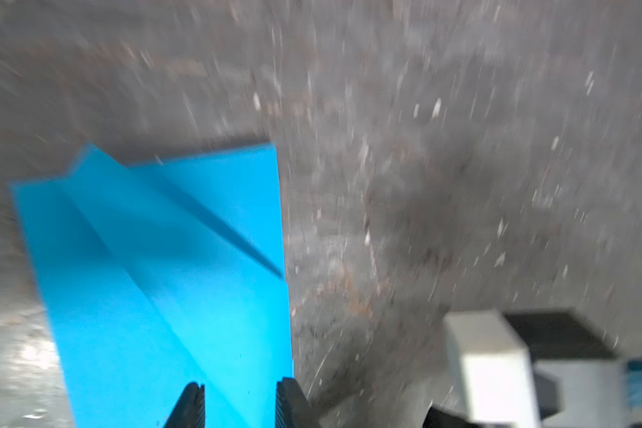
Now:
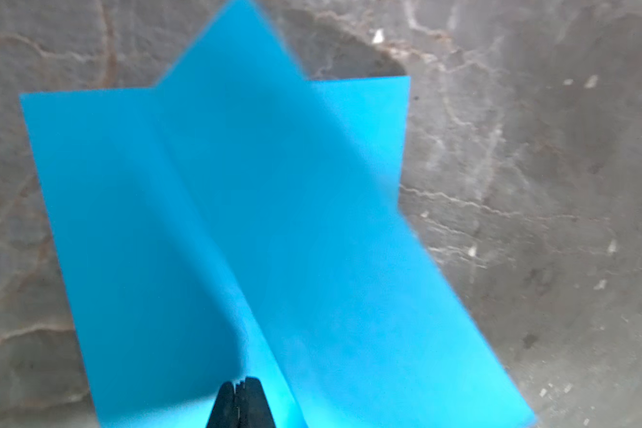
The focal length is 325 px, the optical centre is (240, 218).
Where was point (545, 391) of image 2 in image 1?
hidden
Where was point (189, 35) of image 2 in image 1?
[130, 119]
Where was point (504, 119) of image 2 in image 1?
[368, 142]
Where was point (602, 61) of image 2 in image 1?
[440, 94]
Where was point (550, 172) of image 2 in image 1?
[419, 175]
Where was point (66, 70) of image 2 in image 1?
[58, 147]
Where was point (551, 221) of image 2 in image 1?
[431, 212]
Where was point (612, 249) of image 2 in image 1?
[499, 230]
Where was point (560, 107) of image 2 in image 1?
[414, 129]
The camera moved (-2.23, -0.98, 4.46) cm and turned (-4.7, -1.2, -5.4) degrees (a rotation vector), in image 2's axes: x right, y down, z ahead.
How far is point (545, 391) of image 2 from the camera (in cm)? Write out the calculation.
In image 1: hidden, so can't triangulate
Estimated depth ≈ 20.9 cm
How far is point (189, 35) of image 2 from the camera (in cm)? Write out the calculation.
In image 1: (130, 119)
Lens distortion: small, but non-square pixels can throw off triangulation
Estimated depth ≈ 6.9 cm
